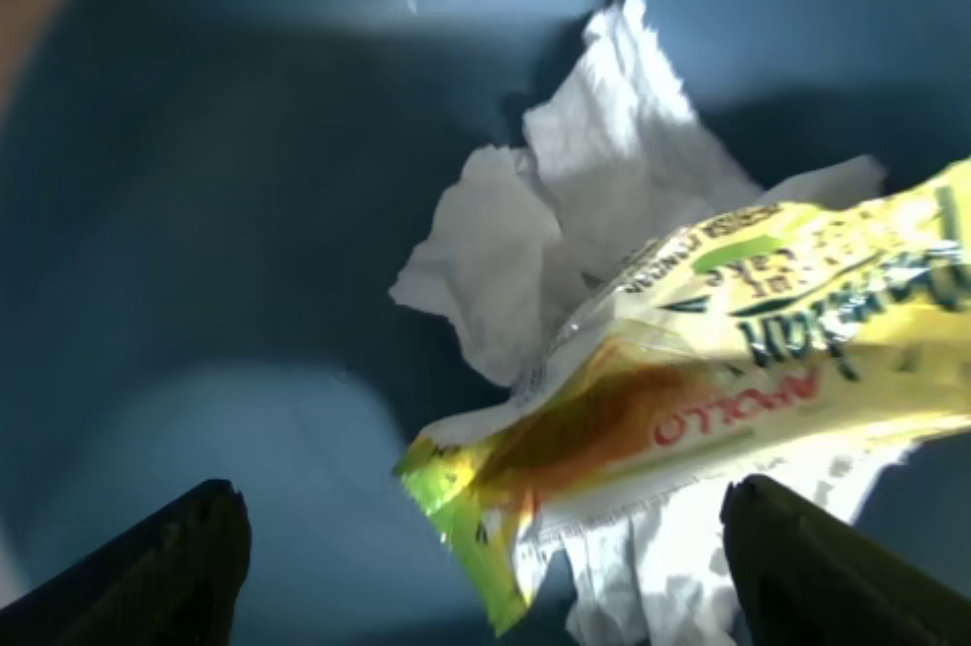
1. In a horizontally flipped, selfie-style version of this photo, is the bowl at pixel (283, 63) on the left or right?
right
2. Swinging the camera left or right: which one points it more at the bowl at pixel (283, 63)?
left
